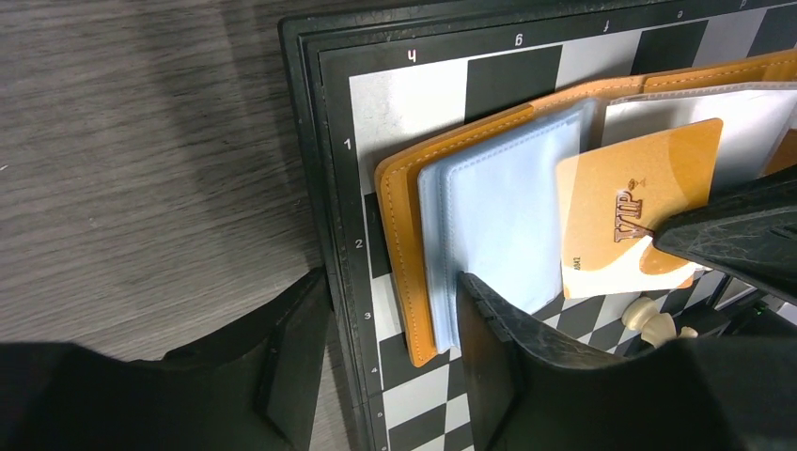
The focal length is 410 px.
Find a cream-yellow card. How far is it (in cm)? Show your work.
Pixel: (637, 180)
Endpoints: (560, 217), (706, 202)
Apparent size = √((706 - 560)² + (217 - 202)²) = 147 px
True size ≈ 5.5 cm
Distance = focal length · true size / apparent size = 410 · 5.5 / 147 = 15.3 cm
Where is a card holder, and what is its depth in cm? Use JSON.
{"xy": [768, 68], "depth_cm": 14.6}
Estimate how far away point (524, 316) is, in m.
0.098
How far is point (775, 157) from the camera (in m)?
0.162
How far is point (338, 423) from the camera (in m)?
0.224
